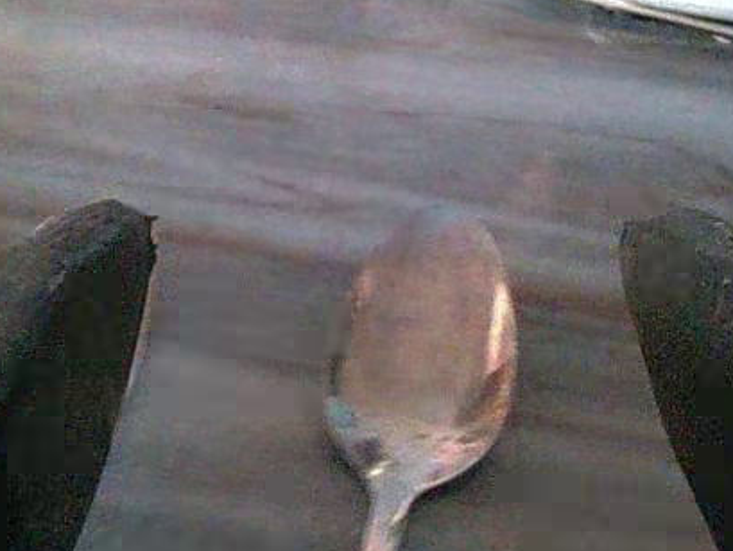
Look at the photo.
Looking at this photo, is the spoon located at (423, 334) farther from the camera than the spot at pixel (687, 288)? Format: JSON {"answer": true}
